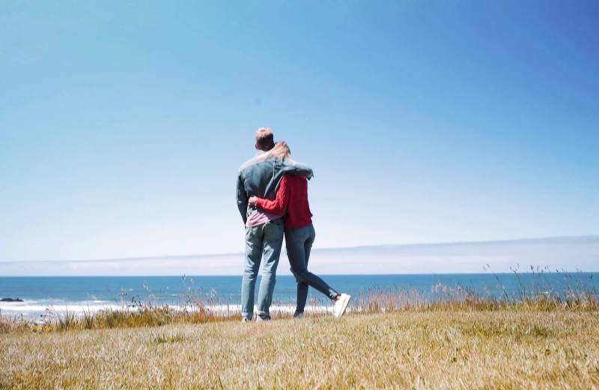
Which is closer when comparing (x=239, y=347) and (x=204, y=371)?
(x=204, y=371)

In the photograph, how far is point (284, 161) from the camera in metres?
6.04

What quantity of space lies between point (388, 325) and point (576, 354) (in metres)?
1.95

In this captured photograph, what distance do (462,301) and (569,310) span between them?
1652mm

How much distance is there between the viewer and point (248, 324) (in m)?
5.23

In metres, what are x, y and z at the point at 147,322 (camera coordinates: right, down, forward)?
(-2.51, 2.11, 6.78)

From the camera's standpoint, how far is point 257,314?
6.02m

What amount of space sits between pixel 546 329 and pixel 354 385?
242 centimetres

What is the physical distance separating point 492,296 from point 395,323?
4064 millimetres

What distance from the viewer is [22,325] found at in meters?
7.58

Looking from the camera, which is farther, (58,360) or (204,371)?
(58,360)

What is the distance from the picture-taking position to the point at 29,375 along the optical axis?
2.88 m

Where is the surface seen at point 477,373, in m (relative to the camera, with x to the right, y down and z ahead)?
(1.01, 1.01, 2.33)

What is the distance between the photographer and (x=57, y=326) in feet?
21.8

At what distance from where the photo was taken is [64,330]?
6363mm

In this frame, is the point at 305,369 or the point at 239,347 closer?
the point at 305,369

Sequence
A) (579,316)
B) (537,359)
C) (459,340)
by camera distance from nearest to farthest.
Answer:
1. (537,359)
2. (459,340)
3. (579,316)

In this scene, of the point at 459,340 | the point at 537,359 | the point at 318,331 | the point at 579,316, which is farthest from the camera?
the point at 579,316

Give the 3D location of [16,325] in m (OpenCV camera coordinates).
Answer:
(-5.22, 2.39, 7.57)

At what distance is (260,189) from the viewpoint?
615 centimetres

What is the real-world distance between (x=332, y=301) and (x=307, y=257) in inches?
30.0

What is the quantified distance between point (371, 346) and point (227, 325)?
260 cm

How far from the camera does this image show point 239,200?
6.37 meters
